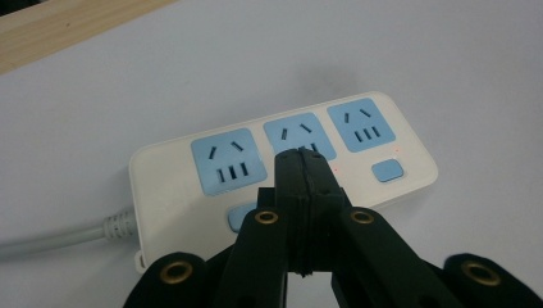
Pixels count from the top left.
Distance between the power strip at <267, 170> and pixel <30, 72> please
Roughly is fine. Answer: 193 mm
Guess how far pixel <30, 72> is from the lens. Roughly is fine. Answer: 200 mm
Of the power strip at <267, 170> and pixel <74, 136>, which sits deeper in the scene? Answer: Pixel <74, 136>
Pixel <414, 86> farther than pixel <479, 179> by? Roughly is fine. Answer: 37 mm
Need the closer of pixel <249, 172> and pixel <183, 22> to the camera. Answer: Pixel <249, 172>
